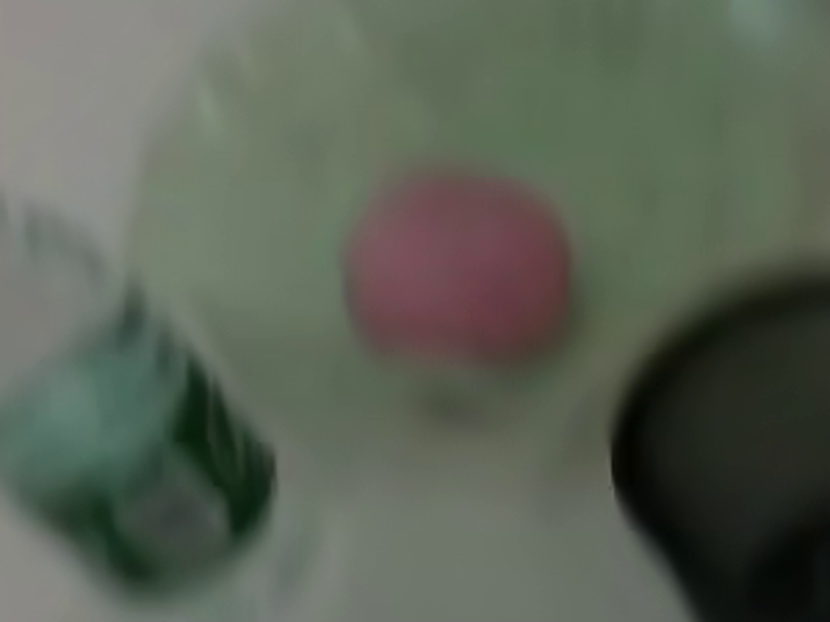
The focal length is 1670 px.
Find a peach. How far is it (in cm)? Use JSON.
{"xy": [460, 266], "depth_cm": 45.8}
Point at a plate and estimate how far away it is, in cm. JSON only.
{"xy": [731, 59], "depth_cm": 50.7}
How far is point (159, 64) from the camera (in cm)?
66.0
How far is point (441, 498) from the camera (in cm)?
47.6
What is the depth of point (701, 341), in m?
0.355
